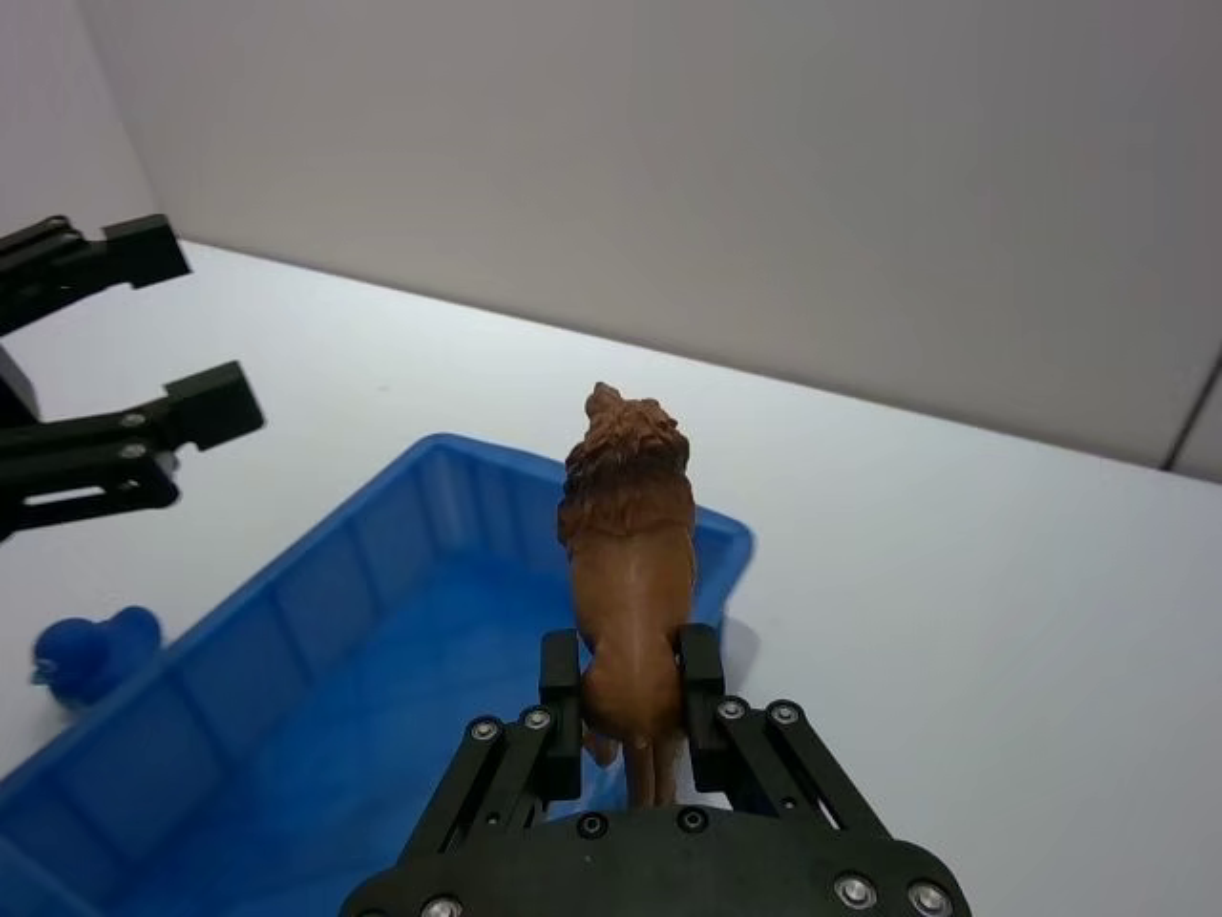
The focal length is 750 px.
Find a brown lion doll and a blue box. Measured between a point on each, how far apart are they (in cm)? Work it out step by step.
Brown lion doll: at (625, 507), depth ~ 17.4 cm
Blue box: at (260, 772), depth ~ 30.8 cm
Offset across the image ~ 18.9 cm
Depth offset = 30.8 - 17.4 = 13.4 cm
Straight-line distance = sqrt(offset across the image**2 + depth offset**2) = sqrt(18.9**2 + 13.4**2) = 23.2 cm
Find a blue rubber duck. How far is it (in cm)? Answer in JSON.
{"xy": [83, 658], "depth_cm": 32.6}
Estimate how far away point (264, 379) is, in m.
0.571
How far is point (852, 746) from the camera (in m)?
0.314
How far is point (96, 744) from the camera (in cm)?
25.5
